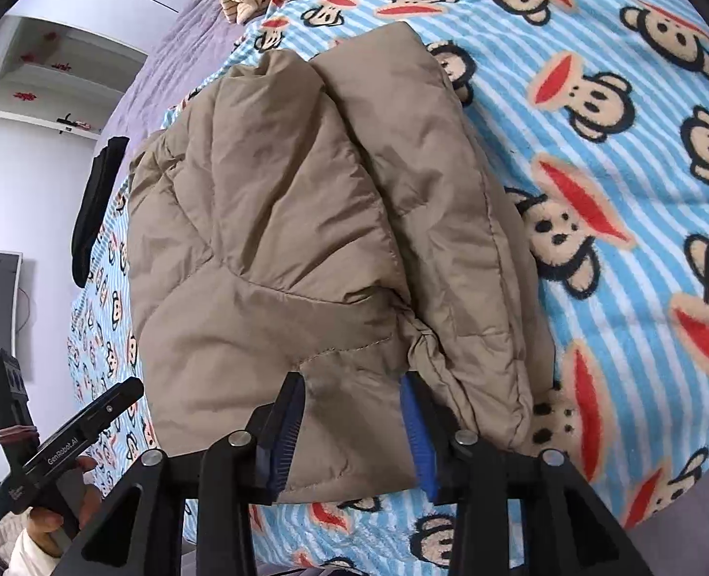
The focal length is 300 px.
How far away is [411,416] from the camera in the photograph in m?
0.09

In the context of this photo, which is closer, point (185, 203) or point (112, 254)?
point (185, 203)

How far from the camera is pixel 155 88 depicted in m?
0.59

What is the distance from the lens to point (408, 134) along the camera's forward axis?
113mm

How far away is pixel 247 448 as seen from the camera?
0.228 feet

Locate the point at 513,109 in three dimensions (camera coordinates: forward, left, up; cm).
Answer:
(15.0, -10.2, 11.6)

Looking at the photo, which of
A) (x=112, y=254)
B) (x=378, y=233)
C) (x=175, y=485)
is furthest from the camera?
(x=112, y=254)

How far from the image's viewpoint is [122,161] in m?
0.64

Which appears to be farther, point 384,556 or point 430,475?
point 384,556

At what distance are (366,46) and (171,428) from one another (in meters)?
0.24

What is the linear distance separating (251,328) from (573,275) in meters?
0.16

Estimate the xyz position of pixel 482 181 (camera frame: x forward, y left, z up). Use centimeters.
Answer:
(10.2, -4.8, 4.1)

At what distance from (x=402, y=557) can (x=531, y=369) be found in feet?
0.54

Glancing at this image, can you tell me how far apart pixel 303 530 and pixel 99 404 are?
0.632 feet

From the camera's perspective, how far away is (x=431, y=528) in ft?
0.48

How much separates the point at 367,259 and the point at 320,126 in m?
0.07

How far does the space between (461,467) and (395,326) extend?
0.224 ft

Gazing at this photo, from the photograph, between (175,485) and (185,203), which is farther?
(185,203)

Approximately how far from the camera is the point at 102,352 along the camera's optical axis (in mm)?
509

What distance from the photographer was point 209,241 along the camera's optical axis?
14.5 centimetres

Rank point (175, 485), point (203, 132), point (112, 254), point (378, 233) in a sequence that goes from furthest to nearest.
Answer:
point (112, 254), point (203, 132), point (378, 233), point (175, 485)

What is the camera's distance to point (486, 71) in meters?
0.16

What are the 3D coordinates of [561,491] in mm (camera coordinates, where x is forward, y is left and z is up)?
(49, -52, -50)
